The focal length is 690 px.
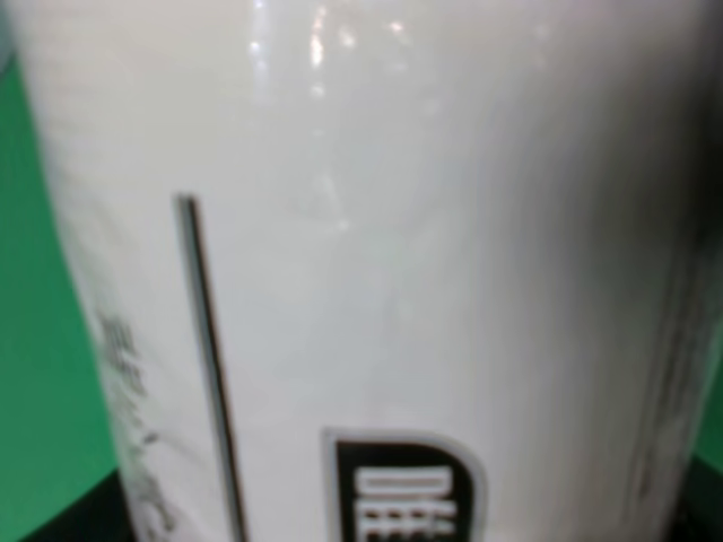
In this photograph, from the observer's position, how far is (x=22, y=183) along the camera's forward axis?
45.1 centimetres

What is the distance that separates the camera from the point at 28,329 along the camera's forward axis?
15.80 inches

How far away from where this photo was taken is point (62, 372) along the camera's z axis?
1.262ft

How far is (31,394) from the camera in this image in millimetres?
382

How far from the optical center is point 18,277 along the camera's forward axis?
41.9cm
